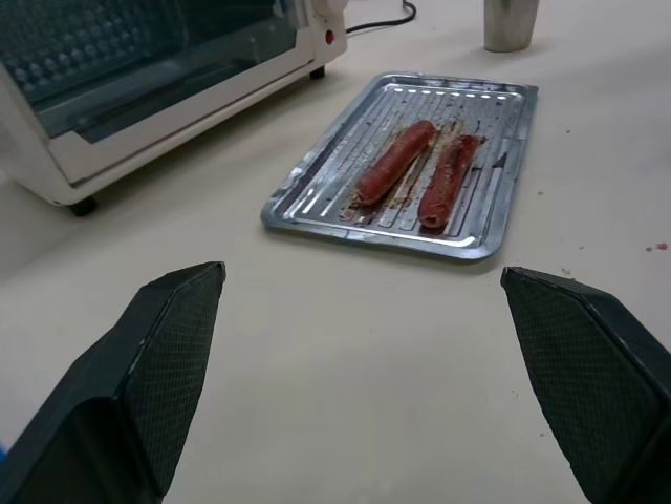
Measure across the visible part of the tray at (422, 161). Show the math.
Physical span ≈ 14.5 cm
Edge pixels: (315, 143), (518, 177)
Apparent span = √((518 − 315)² + (177 − 143)²) = 206 px
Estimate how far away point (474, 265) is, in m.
0.203
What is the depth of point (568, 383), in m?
0.076
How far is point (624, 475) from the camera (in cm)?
6.2
